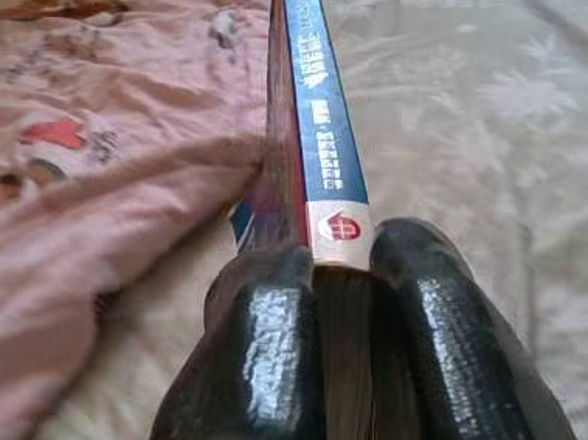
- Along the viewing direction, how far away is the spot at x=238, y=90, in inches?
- 25.0 in
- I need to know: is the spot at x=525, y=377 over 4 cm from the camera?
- Yes
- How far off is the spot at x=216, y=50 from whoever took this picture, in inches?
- 28.5 in
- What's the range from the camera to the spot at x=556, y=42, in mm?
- 675 mm
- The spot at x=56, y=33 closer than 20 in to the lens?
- No
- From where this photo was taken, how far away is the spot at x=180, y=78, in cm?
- 68.1 cm
